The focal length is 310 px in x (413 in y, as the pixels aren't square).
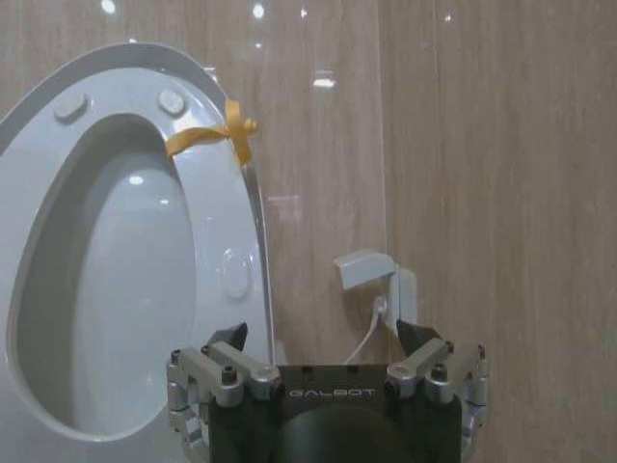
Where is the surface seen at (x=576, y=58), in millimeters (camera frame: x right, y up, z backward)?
(253, 129, -290)

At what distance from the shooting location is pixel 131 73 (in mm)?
422

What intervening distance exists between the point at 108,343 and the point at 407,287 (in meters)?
0.485

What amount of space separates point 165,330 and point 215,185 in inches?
6.22

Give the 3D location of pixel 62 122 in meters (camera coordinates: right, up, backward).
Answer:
(-0.318, 0.112, -0.390)

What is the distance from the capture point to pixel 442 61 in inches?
20.09

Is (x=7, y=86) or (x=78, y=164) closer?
(x=78, y=164)

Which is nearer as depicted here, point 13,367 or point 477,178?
point 13,367

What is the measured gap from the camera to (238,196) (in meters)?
0.379

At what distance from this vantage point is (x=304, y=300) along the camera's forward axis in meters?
0.653

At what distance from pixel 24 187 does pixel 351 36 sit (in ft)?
2.090

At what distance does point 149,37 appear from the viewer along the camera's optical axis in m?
0.669

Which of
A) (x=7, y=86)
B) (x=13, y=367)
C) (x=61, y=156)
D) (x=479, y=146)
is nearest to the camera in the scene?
(x=13, y=367)

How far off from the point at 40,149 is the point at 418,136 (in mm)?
596

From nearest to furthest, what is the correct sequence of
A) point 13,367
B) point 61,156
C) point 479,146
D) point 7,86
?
point 13,367, point 61,156, point 479,146, point 7,86

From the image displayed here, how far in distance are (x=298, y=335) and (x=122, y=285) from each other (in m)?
0.342

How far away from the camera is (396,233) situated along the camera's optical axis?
0.682m

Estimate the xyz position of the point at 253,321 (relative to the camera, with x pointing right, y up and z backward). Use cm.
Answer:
(-6.2, -6.7, -33.2)

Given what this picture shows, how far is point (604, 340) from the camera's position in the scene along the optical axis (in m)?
0.277

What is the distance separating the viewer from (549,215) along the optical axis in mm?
326

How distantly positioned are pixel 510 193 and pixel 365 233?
0.327m

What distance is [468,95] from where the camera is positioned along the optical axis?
451 mm
